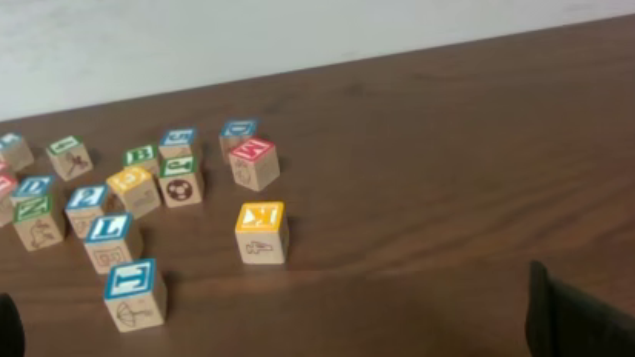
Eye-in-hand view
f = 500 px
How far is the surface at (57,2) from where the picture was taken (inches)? 20.8 inches.
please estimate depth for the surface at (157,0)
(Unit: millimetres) 546 millimetres.
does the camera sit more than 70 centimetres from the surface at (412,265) No.
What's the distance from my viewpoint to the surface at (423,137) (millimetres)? 455 millimetres.
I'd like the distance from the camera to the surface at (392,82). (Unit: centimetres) 55.5 centimetres.
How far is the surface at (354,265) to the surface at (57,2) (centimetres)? 45.3 centimetres.
